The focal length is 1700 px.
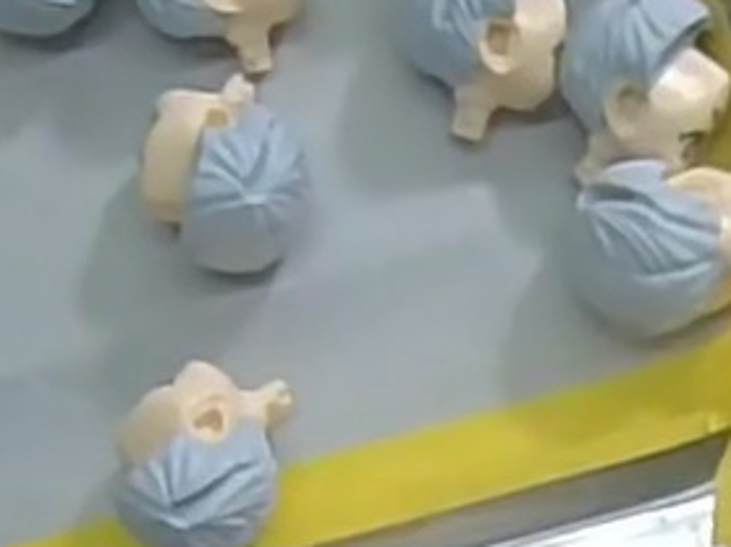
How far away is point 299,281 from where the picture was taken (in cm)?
25.9

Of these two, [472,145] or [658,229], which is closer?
[658,229]

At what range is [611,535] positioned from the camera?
23.4cm

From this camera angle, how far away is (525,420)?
256 millimetres

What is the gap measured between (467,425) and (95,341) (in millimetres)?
59

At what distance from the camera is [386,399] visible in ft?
0.847

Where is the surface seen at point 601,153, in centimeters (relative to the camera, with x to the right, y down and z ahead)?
(3.5, -1.8, 25.4)

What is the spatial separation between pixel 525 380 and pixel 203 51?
2.80 inches

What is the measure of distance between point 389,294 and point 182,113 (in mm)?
42

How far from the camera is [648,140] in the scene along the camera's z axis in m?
0.248

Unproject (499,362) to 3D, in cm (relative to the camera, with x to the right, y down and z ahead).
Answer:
(2.0, 1.4, 25.9)

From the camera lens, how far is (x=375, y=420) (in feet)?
0.846

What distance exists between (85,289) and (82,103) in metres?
0.030

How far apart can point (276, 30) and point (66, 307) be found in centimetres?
5.4

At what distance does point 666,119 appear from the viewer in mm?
247

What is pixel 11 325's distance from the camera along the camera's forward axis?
263 mm

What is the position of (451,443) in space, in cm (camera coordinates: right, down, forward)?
(1.3, 2.6, 25.5)

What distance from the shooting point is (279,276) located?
0.259m

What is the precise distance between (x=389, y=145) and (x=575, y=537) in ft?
0.222

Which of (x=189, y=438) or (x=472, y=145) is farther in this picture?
(x=472, y=145)
